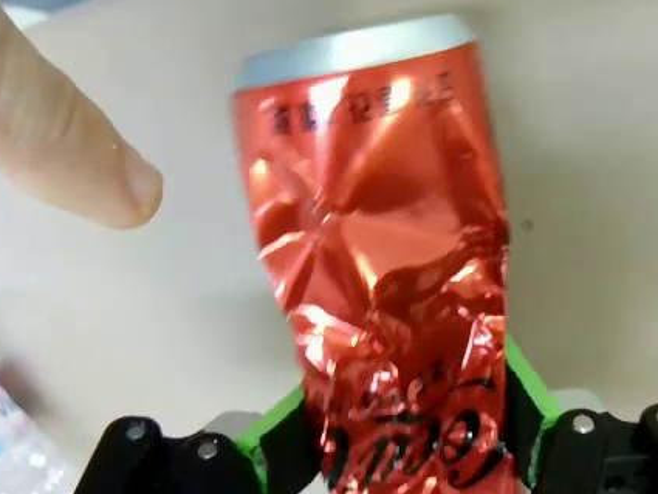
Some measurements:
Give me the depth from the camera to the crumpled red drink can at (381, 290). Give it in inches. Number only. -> 4
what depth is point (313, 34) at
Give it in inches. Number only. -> 6
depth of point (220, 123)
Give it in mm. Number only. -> 167
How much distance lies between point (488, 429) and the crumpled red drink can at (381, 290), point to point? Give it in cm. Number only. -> 4
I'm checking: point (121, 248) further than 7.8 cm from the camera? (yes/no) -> Yes.
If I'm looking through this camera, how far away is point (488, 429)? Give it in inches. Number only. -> 5
